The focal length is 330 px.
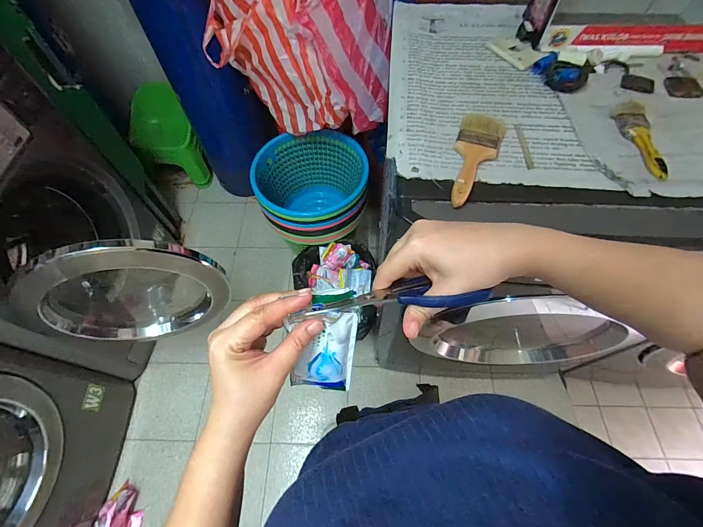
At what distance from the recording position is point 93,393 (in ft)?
3.71

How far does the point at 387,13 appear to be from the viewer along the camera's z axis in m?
0.89

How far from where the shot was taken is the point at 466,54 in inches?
28.71

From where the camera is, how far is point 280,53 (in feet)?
3.57

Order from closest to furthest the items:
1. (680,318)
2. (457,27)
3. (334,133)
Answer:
1. (680,318)
2. (457,27)
3. (334,133)

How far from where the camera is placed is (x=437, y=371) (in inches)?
54.25

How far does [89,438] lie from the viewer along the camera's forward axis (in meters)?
1.14

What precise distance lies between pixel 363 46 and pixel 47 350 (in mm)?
1307

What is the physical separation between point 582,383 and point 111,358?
6.353 ft

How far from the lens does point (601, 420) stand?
1.44 meters

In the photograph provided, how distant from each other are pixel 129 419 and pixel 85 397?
0.27 m

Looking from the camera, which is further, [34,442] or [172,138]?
[172,138]

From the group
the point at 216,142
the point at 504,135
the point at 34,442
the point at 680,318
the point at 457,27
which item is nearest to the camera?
the point at 680,318

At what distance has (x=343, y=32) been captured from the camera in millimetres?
916

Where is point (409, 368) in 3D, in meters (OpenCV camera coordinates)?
(0.247, 0.445, 1.397)

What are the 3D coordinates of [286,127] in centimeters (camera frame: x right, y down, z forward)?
(-25.6, -53.3, 128.8)

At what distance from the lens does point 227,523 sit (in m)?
0.28

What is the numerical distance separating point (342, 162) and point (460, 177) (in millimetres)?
932

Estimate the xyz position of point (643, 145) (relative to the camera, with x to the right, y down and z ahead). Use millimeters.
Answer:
(493, -200, 565)

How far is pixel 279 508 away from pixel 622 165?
0.69m

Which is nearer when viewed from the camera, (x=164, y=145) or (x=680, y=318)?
(x=680, y=318)

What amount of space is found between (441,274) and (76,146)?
132.8 cm

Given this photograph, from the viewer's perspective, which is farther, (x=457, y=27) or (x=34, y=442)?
(x=34, y=442)
